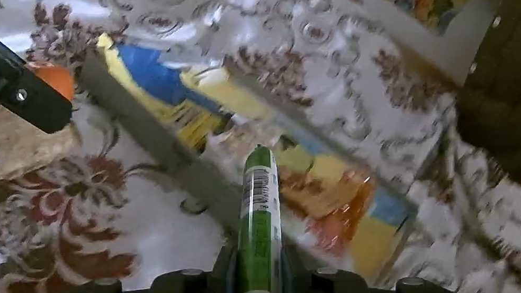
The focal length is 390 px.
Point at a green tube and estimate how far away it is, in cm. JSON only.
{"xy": [260, 219], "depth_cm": 14.5}
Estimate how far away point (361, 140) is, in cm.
62.8
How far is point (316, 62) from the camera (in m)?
0.694
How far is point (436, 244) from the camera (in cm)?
42.6
